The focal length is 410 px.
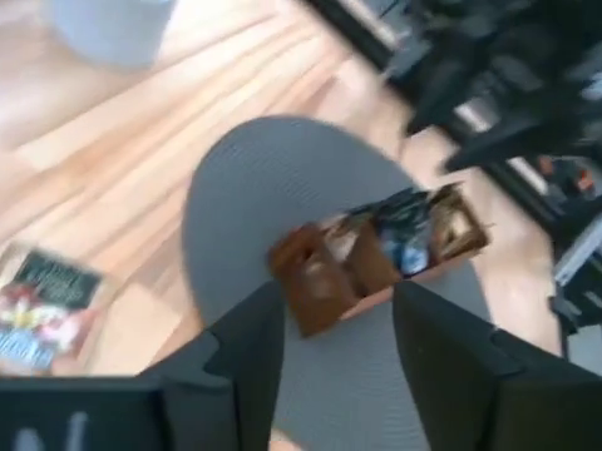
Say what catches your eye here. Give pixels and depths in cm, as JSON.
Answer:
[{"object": "loose sachets", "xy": [25, 312], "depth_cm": 22.7}]

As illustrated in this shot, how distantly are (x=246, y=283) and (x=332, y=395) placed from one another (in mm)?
109

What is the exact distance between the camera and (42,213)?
26.3cm

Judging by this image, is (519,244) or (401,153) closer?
(401,153)

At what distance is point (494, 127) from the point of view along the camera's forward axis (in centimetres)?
26.0

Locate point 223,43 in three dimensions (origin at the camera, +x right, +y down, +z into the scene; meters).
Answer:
(-0.089, -0.211, 0.470)

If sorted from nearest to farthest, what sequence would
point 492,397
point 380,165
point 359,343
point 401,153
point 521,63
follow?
point 492,397 < point 521,63 < point 359,343 < point 380,165 < point 401,153

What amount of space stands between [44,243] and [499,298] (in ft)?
1.657

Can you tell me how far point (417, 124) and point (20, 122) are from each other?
280mm

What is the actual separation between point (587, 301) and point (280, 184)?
0.688 m

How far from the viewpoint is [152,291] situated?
27.8 cm

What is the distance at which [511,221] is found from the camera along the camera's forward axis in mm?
663

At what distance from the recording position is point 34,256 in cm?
24.5

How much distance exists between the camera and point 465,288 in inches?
19.09

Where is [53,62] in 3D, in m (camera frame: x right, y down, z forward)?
(-0.200, -0.132, 0.328)

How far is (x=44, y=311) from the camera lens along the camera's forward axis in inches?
9.17

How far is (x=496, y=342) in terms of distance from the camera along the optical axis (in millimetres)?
68

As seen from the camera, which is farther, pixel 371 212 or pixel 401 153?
pixel 401 153
